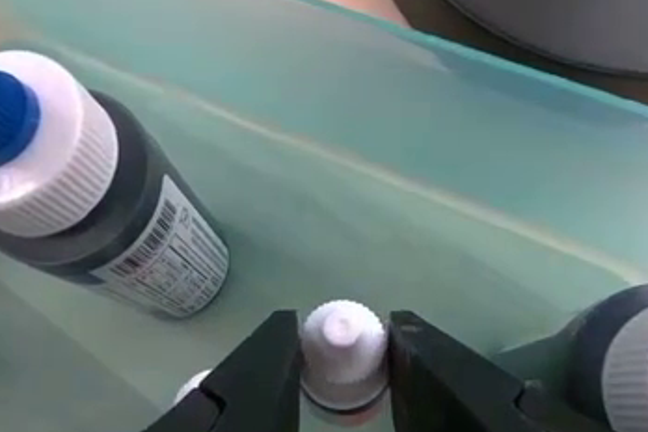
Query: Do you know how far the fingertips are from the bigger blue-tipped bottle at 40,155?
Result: 6.0 centimeters
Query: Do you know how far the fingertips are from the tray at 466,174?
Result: 8.9 centimeters
